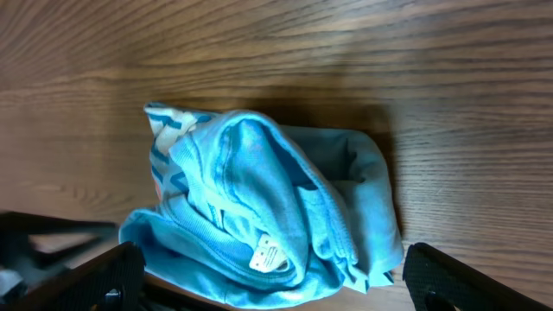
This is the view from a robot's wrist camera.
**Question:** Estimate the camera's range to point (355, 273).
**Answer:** Around 17.2 cm.

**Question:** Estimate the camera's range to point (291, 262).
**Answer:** Around 18.7 cm.

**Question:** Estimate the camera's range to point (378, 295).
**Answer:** Around 27.2 cm.

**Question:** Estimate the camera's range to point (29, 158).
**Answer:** Around 47.6 cm.

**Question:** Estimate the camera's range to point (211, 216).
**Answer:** Around 21.1 cm.

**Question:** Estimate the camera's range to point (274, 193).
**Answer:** Around 15.8 cm.

